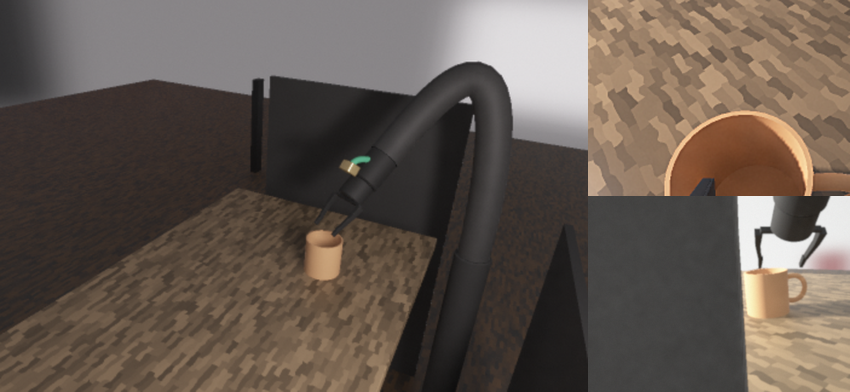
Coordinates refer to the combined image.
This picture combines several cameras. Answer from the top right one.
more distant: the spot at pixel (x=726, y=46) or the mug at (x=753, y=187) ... spot at pixel (x=726, y=46)
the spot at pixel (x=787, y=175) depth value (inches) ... 8.7
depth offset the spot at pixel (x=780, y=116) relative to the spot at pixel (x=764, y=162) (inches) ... 1.4
